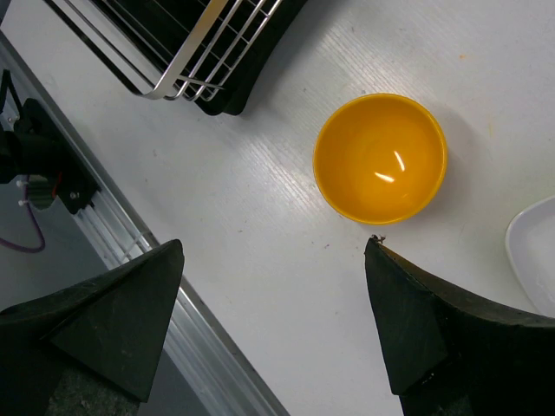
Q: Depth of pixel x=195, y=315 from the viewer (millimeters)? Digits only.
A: 452
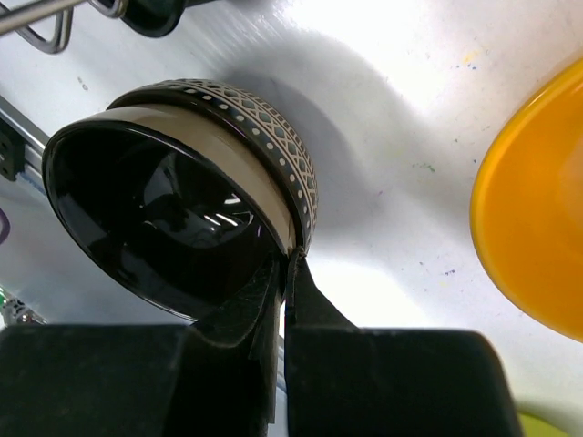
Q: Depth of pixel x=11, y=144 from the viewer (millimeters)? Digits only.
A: 307
